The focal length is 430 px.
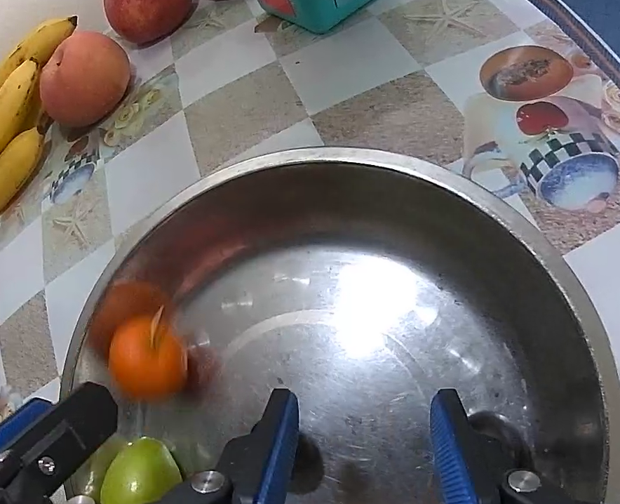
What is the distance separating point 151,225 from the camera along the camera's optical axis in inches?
7.32

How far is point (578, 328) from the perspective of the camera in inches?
4.54

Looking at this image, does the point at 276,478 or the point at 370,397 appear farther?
the point at 370,397

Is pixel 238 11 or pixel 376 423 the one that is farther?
pixel 238 11

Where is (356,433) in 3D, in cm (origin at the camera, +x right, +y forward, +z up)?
(1.7, 15.7, -7.1)

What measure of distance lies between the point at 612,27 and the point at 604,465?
0.780 feet

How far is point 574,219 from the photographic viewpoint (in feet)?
0.51

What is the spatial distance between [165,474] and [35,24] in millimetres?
395

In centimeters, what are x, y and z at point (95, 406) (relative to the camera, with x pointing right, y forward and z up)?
(-6.8, 11.7, -4.6)

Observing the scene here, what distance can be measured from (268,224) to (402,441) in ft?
0.35

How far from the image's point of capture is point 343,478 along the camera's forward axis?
0.15 meters

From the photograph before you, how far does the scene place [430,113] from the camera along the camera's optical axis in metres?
0.20

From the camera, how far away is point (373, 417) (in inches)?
6.20

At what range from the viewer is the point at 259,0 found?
25.8 centimetres

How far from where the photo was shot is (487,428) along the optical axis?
0.13 m

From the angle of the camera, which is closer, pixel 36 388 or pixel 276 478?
pixel 276 478

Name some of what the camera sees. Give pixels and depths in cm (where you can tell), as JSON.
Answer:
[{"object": "dark fruit", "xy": [493, 430]}, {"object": "orange", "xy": [147, 356], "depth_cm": 16.1}, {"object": "green fruit", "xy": [139, 472], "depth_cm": 15.1}, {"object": "steel bowl", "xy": [538, 258], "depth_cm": 12.7}]

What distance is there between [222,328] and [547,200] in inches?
6.08
